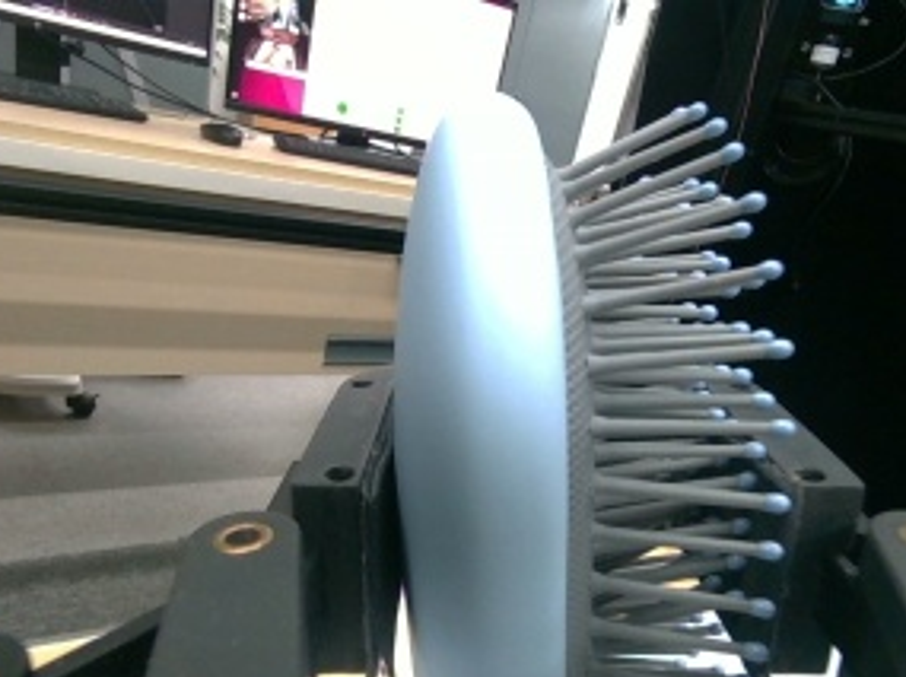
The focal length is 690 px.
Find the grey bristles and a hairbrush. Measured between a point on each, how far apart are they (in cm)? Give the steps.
Grey bristles: at (675, 443), depth ~ 8.9 cm
Hairbrush: at (484, 459), depth ~ 7.1 cm
Offset in the image plane ~ 2.5 cm
Depth offset = 8.9 - 7.1 = 1.8 cm
Total distance = sqrt(offset in the image plane**2 + depth offset**2) = sqrt(2.5**2 + 1.8**2) = 3.1 cm
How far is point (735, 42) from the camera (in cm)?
117.5
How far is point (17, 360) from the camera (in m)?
1.17
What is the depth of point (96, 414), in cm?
170.4
